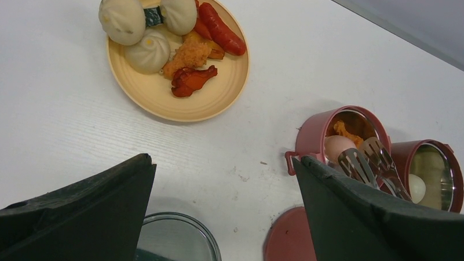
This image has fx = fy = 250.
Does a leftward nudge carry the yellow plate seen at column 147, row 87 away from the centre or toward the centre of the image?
Away from the centre.
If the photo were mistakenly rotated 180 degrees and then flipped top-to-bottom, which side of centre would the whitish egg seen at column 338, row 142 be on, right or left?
Left.
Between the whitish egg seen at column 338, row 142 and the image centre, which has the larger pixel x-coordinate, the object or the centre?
The object.
